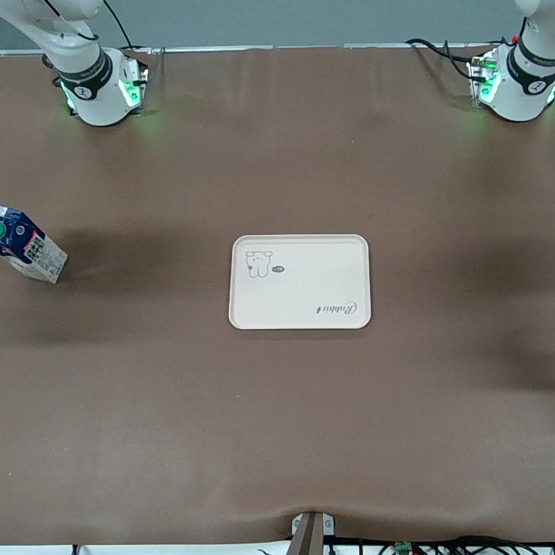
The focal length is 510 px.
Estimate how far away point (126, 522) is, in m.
0.964
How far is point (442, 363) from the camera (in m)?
1.058
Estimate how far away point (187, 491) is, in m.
0.982
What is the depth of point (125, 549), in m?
0.951
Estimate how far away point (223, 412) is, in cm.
103.5
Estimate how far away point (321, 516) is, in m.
0.941
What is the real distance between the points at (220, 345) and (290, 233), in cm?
30.1
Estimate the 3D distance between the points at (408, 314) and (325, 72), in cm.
67.9
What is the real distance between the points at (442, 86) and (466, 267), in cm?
50.4
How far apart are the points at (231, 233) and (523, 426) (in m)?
0.740
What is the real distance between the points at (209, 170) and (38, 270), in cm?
44.2
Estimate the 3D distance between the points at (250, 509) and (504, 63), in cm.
111.8
